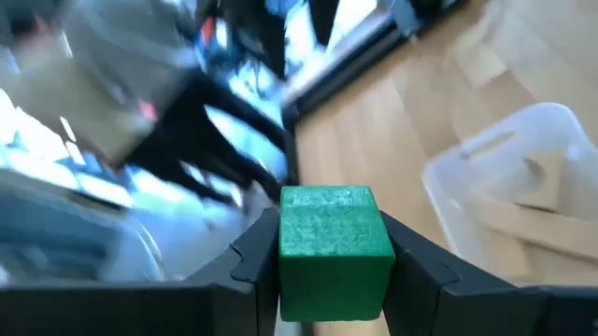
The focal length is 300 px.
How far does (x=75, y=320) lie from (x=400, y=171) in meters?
0.457

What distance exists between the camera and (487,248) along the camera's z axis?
12.80 inches

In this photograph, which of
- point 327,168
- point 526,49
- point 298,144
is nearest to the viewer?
point 526,49

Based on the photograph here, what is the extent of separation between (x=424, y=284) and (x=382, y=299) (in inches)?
0.99

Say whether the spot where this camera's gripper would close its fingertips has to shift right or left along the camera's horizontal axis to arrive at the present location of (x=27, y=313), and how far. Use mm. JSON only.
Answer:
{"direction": "left", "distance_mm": 43}

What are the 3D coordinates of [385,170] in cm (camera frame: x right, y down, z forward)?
(13.2, -0.2, 47.7)

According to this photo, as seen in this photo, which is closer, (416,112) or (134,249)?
(416,112)

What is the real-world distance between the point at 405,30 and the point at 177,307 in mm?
619

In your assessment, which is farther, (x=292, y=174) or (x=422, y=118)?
(x=292, y=174)

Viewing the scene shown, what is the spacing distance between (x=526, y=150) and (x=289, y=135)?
1.530ft

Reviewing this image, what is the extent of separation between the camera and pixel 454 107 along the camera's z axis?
43.6 centimetres

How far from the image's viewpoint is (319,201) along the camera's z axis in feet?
0.313

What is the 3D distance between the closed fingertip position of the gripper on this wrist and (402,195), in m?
0.355

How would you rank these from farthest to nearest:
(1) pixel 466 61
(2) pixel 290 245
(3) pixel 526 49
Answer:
1. (1) pixel 466 61
2. (3) pixel 526 49
3. (2) pixel 290 245

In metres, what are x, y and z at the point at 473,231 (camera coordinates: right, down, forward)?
(0.199, 0.070, 0.347)

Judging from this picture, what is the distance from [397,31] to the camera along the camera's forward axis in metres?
0.575

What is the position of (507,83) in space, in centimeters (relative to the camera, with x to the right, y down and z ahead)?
(27.0, -11.5, 39.2)

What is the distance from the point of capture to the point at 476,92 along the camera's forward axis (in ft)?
1.380

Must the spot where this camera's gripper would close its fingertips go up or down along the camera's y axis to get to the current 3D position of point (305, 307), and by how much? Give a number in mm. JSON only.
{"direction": "down", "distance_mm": 20}

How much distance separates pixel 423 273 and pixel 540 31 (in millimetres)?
481

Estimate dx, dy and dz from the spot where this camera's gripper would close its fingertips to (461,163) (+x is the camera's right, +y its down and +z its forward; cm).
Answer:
(16.8, -2.8, 22.5)

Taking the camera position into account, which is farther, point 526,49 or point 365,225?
point 526,49

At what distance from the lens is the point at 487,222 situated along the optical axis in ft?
1.051

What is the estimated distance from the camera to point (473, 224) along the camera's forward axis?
1.153ft

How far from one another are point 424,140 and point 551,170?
17.3 centimetres

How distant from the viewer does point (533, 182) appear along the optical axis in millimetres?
317

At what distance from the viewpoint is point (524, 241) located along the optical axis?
11.84 inches
